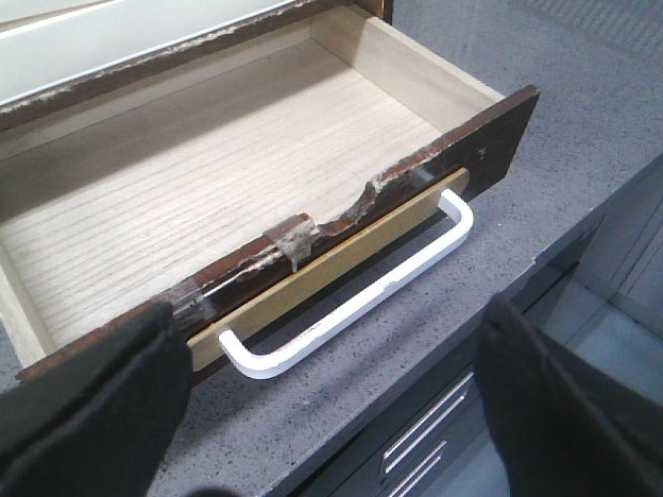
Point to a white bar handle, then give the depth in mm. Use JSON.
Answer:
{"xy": [357, 300], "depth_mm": 268}

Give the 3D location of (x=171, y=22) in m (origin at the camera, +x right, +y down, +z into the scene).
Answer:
(-0.095, -0.134, 0.305)

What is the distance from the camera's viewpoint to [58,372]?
3.14 inches

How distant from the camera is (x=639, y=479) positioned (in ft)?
0.209

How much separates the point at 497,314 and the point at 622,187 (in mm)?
500

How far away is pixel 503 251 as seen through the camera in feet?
1.557

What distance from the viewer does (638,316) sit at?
127.0 cm

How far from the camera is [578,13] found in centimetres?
73.3

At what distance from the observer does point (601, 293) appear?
1.301m

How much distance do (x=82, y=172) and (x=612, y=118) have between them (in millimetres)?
547

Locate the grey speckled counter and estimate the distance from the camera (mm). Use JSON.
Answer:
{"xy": [441, 310], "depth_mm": 440}

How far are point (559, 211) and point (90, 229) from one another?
1.342 feet

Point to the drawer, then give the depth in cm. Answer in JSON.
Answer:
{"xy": [238, 182], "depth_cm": 36.4}

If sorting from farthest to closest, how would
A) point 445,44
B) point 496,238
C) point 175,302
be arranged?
point 445,44 → point 496,238 → point 175,302

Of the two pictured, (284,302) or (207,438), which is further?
(207,438)

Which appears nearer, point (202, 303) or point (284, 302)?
point (202, 303)

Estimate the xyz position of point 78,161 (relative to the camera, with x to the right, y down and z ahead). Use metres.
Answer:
(-0.182, -0.062, 0.376)

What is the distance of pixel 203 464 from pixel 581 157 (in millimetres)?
463

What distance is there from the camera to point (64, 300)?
305mm

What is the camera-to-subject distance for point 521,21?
0.721m
